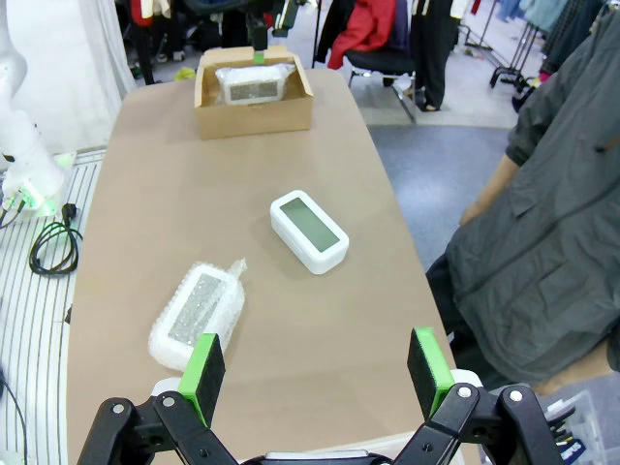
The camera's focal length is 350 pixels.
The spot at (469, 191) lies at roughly 77.1 in from the camera.
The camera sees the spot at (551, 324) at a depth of 18.2 in.
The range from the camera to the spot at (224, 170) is 26.4 in.
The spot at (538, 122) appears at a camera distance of 20.1 in.
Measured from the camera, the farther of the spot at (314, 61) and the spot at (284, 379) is the spot at (314, 61).
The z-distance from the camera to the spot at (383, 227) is 24.4 in.
